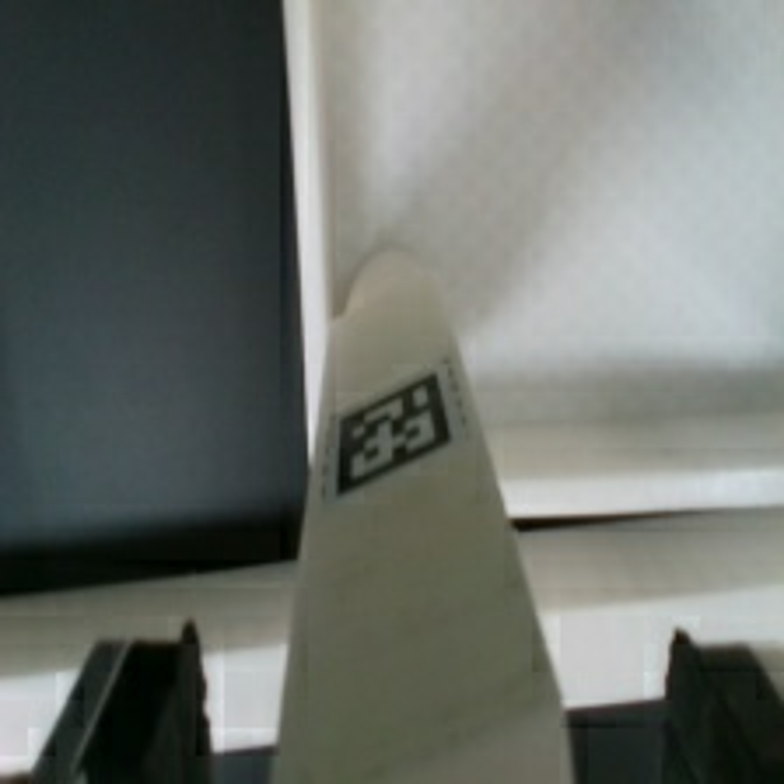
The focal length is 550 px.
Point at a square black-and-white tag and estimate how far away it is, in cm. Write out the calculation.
Location: (393, 425)
Edge pixels: (337, 458), (443, 405)
Span in pixels = √((443 − 337)² + (458 − 405)²) = 119 px
True span ≈ 2.2 cm
Depth = focal length × true span / span in pixels = 550 × 2.2 / 119 = 10.2 cm
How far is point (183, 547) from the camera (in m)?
0.195
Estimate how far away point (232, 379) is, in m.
0.184
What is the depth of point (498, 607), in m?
0.068
